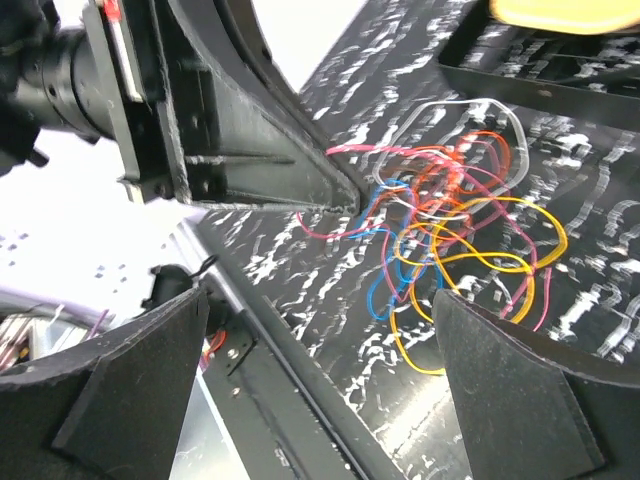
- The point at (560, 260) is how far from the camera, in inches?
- Roughly 14.9in
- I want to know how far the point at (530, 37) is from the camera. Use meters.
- Roughly 0.506m
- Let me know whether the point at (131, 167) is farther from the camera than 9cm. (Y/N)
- Y
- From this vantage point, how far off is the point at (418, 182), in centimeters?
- Roughly 51.9cm
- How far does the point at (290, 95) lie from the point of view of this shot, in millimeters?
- Roughly 174mm
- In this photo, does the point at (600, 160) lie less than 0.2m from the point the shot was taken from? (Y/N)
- N
